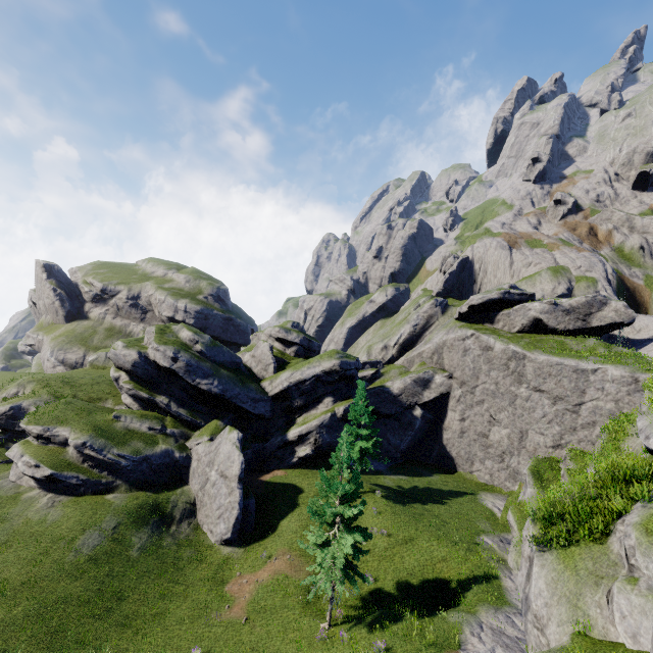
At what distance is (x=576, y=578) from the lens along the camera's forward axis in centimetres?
1201

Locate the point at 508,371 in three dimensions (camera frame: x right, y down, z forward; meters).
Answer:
(20.34, 5.07, 36.47)

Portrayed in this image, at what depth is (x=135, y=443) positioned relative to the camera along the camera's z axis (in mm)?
31062

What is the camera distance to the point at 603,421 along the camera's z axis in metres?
28.8

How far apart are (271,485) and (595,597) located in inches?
1070

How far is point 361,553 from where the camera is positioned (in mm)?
19500

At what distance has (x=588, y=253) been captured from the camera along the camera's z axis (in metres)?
57.9

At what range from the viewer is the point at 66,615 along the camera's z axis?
19031 millimetres

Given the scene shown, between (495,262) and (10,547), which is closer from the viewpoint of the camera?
(10,547)

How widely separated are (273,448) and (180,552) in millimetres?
13615

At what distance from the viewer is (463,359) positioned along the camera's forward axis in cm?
4131

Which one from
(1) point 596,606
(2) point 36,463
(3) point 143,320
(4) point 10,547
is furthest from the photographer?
(3) point 143,320

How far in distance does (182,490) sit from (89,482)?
753 centimetres

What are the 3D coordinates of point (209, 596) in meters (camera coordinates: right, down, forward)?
(-7.97, 18.40, 22.27)

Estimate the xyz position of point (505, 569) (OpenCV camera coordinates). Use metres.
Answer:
(12.16, 16.52, 22.17)

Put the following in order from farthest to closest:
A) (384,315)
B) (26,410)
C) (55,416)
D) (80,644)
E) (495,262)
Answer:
(384,315)
(495,262)
(26,410)
(55,416)
(80,644)

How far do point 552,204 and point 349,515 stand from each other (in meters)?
84.0

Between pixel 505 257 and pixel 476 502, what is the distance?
48431 millimetres

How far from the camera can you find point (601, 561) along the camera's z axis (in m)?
12.1

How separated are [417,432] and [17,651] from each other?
1510 inches

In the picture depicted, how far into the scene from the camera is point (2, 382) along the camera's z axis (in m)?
41.9

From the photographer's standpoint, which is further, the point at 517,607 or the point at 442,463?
the point at 442,463

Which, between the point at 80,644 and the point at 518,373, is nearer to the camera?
the point at 80,644
